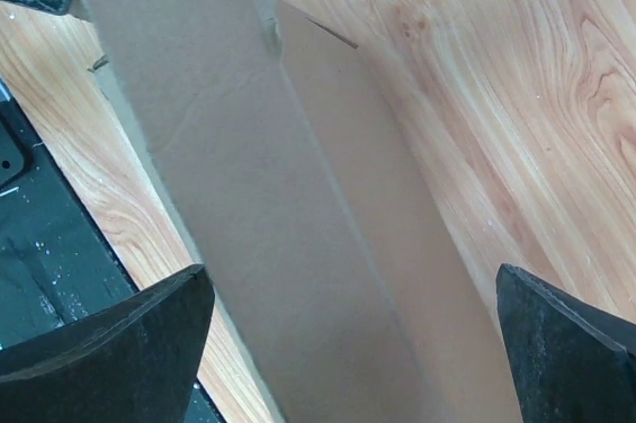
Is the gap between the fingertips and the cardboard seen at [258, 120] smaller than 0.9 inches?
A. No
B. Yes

A

